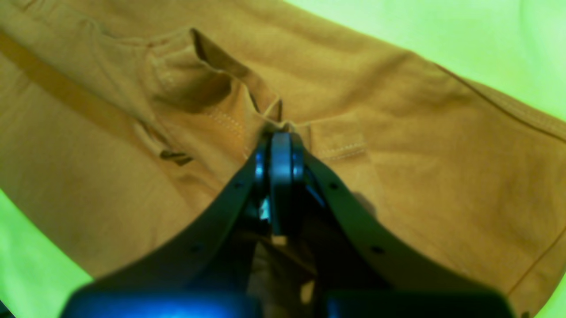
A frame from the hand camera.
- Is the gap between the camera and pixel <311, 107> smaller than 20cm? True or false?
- True
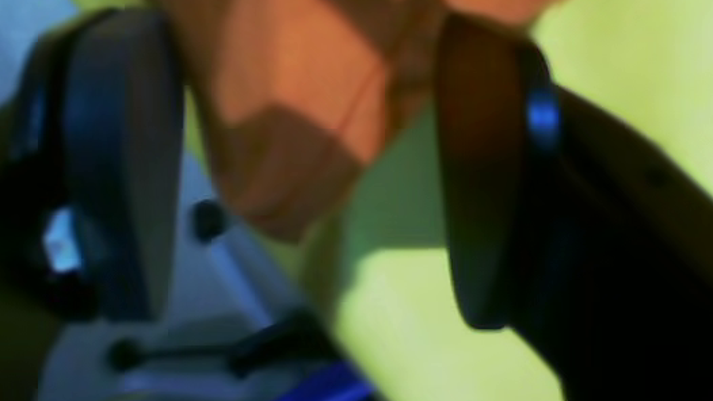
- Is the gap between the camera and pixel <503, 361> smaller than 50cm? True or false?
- True
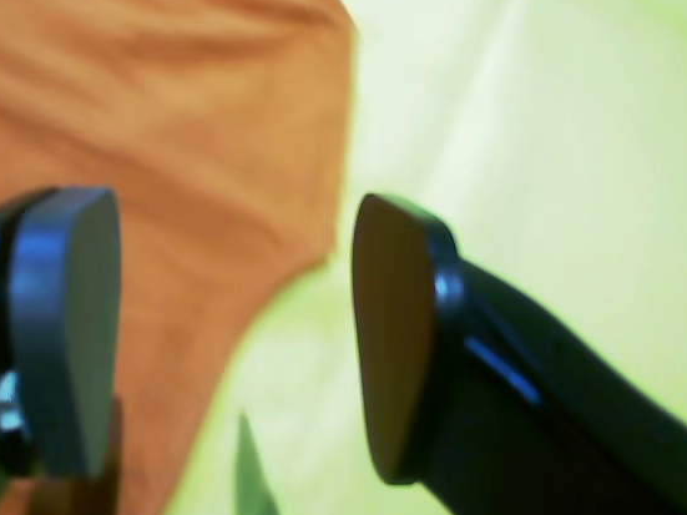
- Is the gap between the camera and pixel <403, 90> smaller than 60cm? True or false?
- True
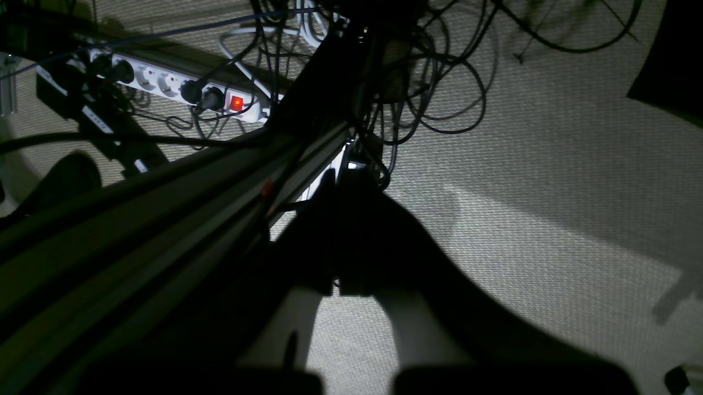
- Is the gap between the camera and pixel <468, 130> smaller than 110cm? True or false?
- True
